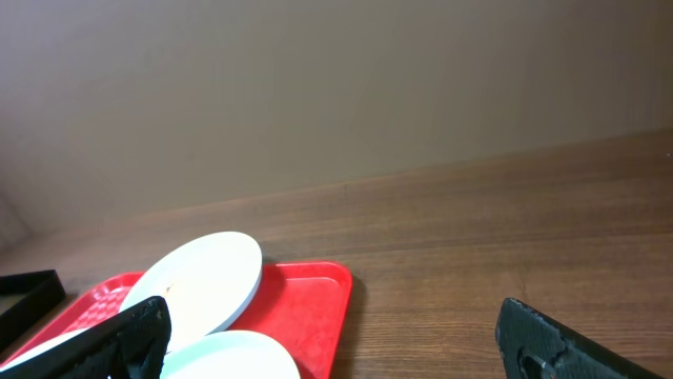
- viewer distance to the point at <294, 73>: 563 millimeters
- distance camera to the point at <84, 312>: 461 millimeters
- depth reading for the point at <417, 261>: 377 millimeters
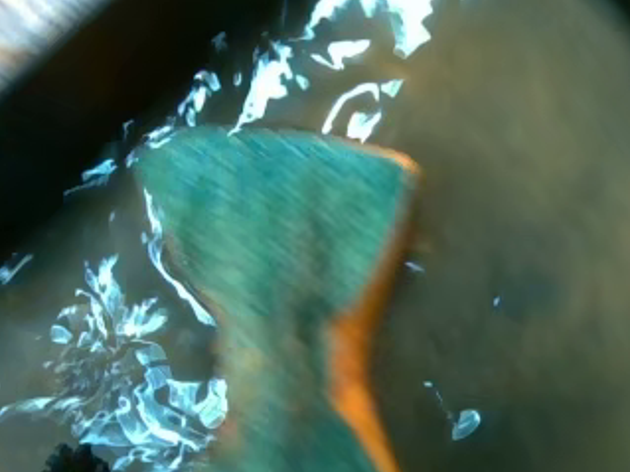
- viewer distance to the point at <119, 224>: 152 millimeters
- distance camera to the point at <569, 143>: 150 millimeters
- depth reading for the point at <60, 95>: 133 millimeters
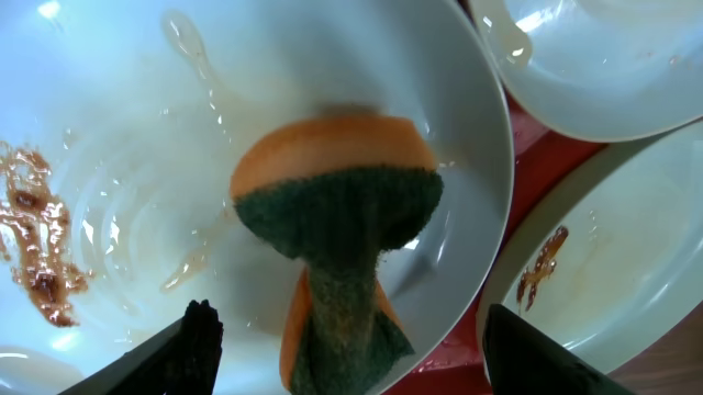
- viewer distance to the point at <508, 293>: 160 millimeters
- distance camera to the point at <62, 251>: 101 millimeters
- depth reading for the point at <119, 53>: 83 millimeters
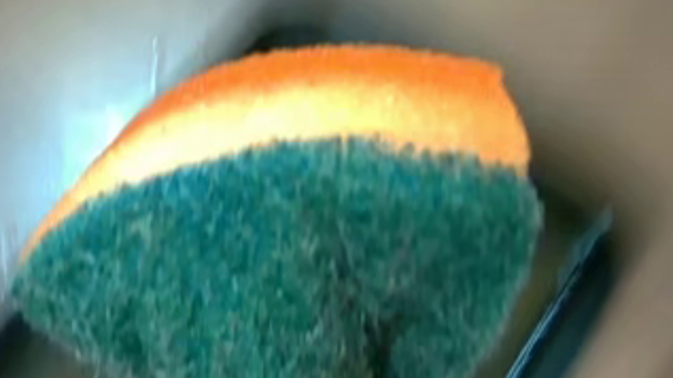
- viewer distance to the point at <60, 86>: 319 millimeters
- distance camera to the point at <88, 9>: 330 millimeters
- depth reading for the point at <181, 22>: 336 millimeters
